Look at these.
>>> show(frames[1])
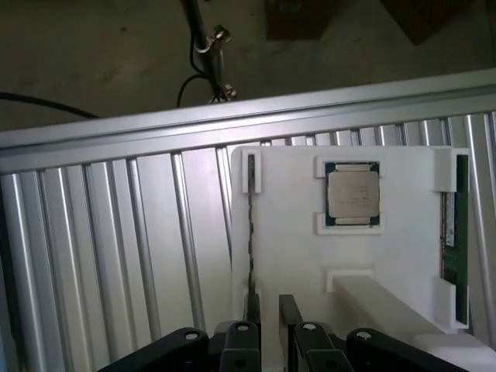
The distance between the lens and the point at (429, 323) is 15.2 centimeters.
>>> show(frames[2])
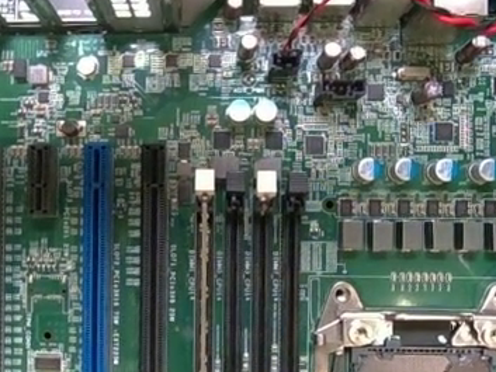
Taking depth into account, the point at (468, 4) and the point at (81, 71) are 13.1 centimeters apart.
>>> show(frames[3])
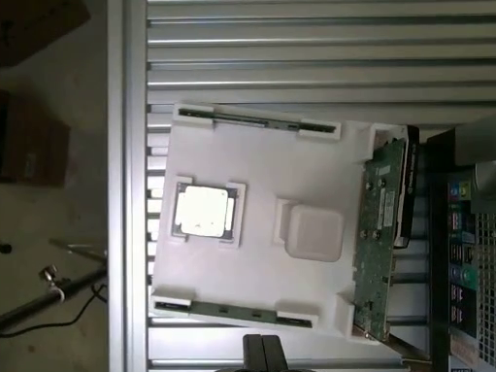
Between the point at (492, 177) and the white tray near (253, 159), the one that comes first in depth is the point at (492, 177).
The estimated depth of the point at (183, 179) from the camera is 33.7 centimeters.
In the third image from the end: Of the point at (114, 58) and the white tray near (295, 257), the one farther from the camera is the point at (114, 58).
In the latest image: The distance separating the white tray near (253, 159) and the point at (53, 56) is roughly 117.4 centimeters.
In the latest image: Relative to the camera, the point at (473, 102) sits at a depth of 36.3 centimeters.
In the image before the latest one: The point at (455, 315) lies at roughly 20.4 centimeters from the camera.
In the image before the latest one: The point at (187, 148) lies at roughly 20.3 centimeters from the camera.
